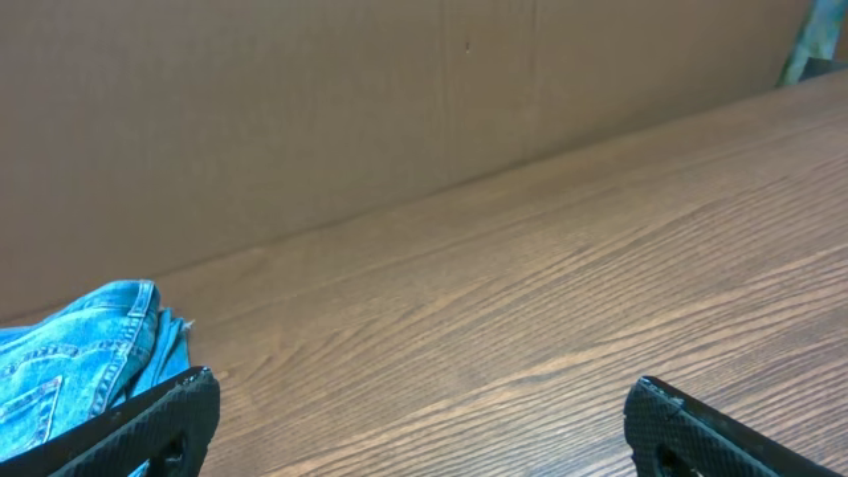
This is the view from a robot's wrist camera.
[request] Horizontal alignment with the gaping pocket requires moving which way, left or right?
[reply] Left
[request] How far must you still advance to be level with the denim at (104,350)?
[reply] 0.196 m
[request] how far left or right do the fingers have to go to be in line with the denim at (104,350)
[reply] Left: 0.257 m
